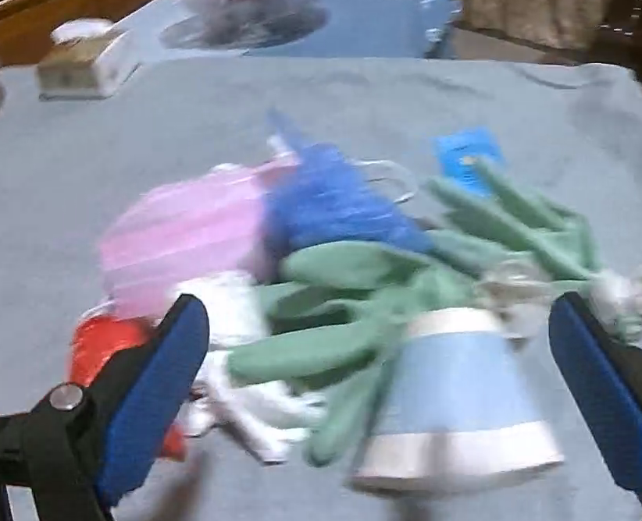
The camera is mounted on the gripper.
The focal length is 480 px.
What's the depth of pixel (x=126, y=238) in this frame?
About 0.248 m.
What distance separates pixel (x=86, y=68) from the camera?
About 0.493 m.
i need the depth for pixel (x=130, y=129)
About 0.456 m.
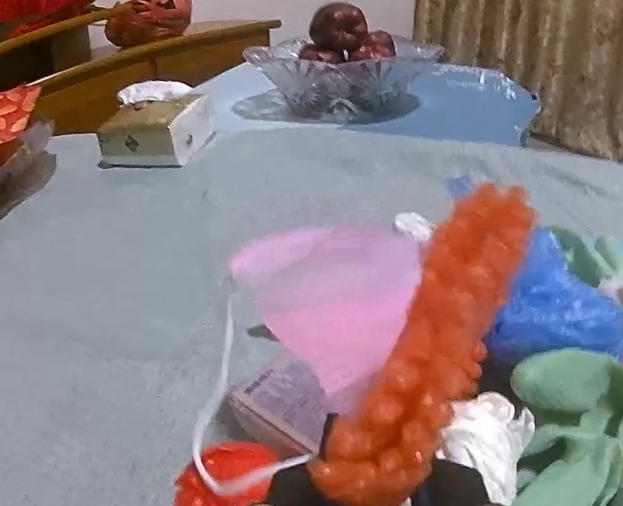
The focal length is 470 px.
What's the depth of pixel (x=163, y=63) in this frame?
About 1.185 m.
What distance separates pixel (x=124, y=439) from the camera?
About 0.206 m.
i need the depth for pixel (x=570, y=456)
About 0.144 m.
